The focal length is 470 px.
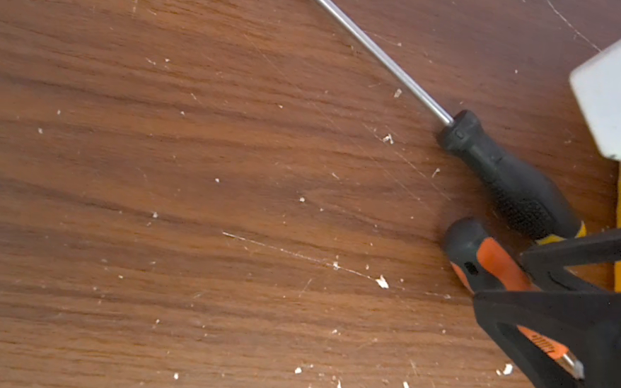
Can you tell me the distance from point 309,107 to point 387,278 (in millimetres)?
86

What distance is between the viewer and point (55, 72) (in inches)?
7.89

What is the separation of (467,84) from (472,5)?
0.044m

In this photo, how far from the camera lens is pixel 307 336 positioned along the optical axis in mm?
214

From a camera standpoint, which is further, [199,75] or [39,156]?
[199,75]

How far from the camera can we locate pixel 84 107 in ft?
0.661

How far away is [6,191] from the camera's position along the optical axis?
7.43 inches

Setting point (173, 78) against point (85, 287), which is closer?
point (85, 287)

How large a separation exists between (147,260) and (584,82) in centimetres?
16.8

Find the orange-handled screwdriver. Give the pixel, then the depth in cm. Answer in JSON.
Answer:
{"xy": [483, 262], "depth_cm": 21.9}

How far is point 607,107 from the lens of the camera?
0.403 feet

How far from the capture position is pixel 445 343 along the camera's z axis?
9.18 inches

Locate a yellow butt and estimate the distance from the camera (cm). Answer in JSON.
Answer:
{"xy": [503, 182], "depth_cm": 23.6}

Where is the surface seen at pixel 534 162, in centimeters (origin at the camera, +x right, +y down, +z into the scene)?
(12.5, -1.6, 26.5)

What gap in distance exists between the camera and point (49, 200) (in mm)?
193

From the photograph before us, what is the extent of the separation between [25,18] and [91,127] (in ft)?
0.162

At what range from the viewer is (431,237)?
239 mm

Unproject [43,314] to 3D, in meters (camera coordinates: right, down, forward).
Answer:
(-0.104, 0.044, 0.186)
